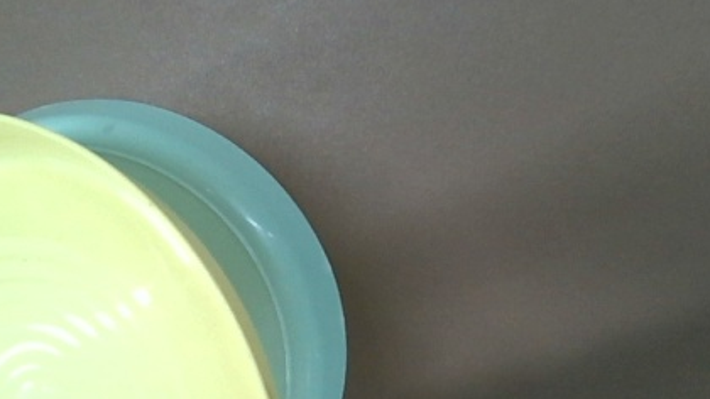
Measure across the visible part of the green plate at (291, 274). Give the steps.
Real size ≈ 13.4 cm
Opposite edges: (112, 100), (342, 393)
Size in the image = √((342 − 112)² + (393 − 100)²) = 372 px
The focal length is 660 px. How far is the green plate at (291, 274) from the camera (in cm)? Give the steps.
Depth = focal length × real size / size in the image = 660 × 13.4 / 372 = 23.8 cm
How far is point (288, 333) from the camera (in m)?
0.221
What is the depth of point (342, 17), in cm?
22.0
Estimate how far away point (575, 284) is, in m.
0.220
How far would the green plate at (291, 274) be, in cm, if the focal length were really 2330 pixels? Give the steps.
Depth = focal length × real size / size in the image = 2330 × 13.4 / 372 = 83.9 cm
